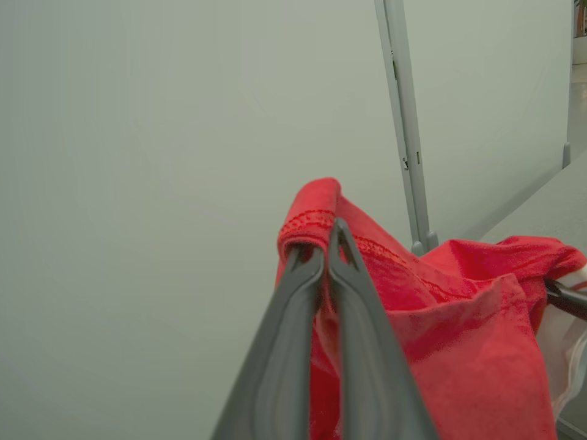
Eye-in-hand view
> Okay, point (x=358, y=53) versus point (x=215, y=125): which one's closer to the camera?
point (x=215, y=125)
> If I drew a straight line from point (x=215, y=125) to point (x=358, y=53), how long would it be (mm)? Digits only.
357
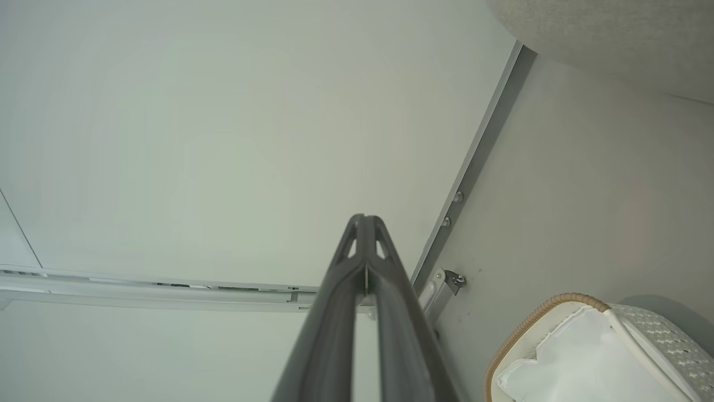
> Okay, point (x=193, y=314) versus point (x=642, y=274): which one's closer to the camera?
point (x=642, y=274)
> If I drew a straight line from the basket at (x=535, y=320) to point (x=144, y=43), how long would it be (mm)? Digits only.
829
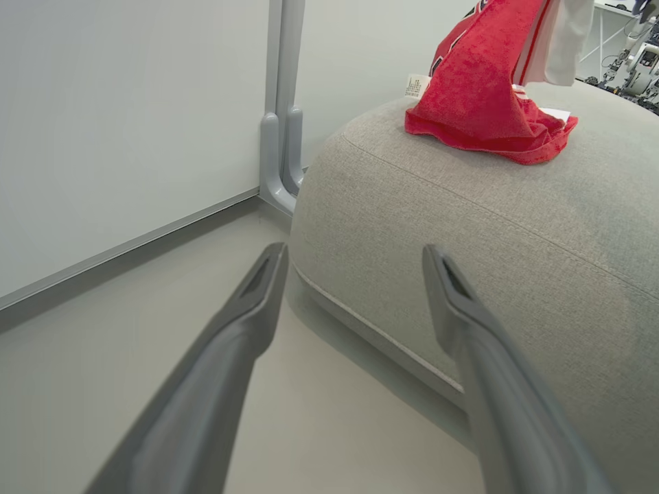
> Okay, the grey seat at (x=558, y=274) versus point (x=341, y=217): which one's closer to the camera?
grey seat at (x=558, y=274)
> If I drew a straight line from point (x=582, y=204) to point (x=219, y=162), how long would it be (mm)? Digits only.
542
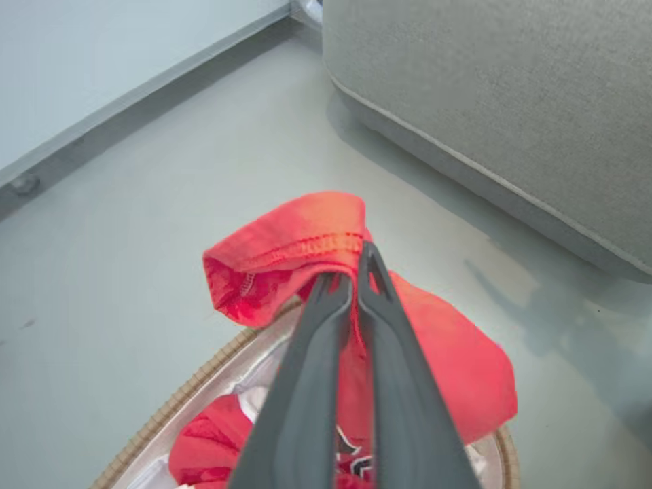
> Okay, the seat at (x=555, y=123) versus point (x=630, y=436): which one's closer to the camera?
seat at (x=555, y=123)
> If I drew a straight line from the seat at (x=555, y=123) to point (x=522, y=329), how long would it be (mm)? Digits only.
259
